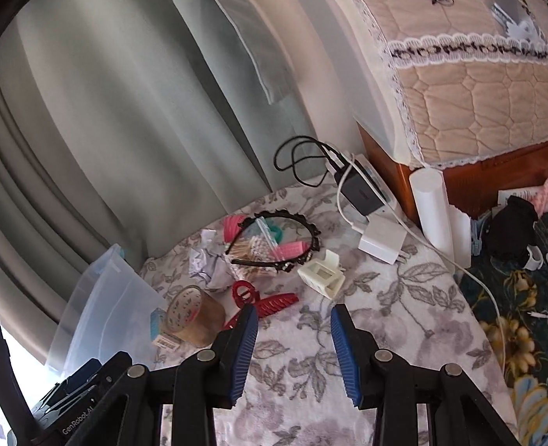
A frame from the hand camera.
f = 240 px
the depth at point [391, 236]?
About 265 mm.
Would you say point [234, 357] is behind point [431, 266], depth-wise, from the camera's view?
no
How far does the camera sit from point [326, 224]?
Somewhere near 380 mm.
